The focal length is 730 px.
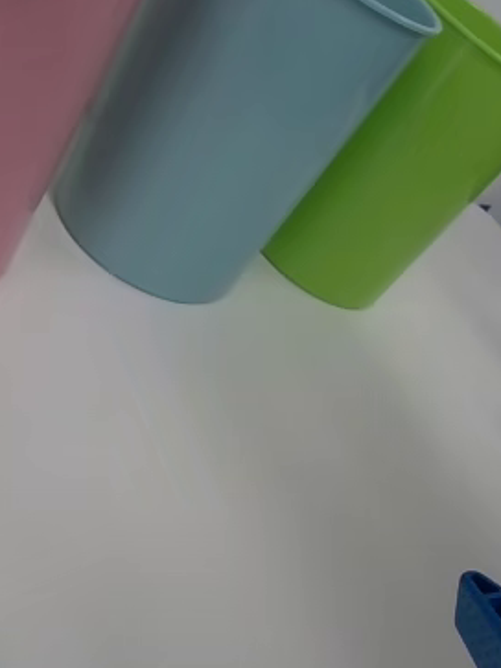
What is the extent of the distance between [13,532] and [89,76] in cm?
19.8

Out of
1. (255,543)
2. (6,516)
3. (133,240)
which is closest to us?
(6,516)

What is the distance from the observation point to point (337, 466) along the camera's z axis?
1.413 ft

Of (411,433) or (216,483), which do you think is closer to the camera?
(216,483)

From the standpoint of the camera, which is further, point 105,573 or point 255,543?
point 255,543

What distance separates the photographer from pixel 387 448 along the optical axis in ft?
1.552

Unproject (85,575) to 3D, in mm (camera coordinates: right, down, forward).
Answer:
(-68, 101, 290)

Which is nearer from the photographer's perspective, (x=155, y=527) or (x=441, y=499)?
(x=155, y=527)

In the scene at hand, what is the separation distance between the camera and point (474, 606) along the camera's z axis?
14.5cm

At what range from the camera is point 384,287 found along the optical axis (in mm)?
586

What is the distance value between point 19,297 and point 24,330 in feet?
0.088

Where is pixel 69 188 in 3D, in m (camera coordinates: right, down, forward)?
(-0.115, -0.091, 0.458)

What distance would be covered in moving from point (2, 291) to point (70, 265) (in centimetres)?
5.9

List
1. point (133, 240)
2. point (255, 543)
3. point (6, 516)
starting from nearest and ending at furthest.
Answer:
1. point (6, 516)
2. point (255, 543)
3. point (133, 240)

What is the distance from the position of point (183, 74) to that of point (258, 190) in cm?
7.7

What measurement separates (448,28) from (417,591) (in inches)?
13.37

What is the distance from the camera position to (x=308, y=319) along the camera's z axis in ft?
1.772

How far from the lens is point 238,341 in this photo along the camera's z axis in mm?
472

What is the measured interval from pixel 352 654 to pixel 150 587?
0.106 meters

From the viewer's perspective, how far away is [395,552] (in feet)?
1.325

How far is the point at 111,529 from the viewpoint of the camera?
0.313 meters

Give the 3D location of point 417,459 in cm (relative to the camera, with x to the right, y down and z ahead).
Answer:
(11.0, 8.3, 48.2)

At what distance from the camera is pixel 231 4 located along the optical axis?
36.7 cm
